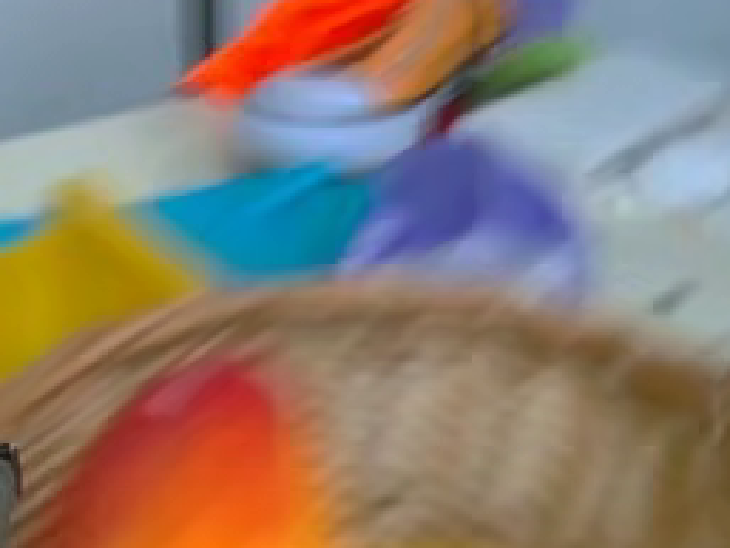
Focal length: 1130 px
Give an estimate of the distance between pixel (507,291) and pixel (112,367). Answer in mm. 97 millimeters
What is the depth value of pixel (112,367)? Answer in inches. 9.9 inches
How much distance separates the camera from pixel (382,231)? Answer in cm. 44.2 centimeters
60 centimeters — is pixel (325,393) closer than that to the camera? yep
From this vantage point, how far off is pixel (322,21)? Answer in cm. 65.1 centimeters
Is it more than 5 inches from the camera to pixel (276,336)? yep
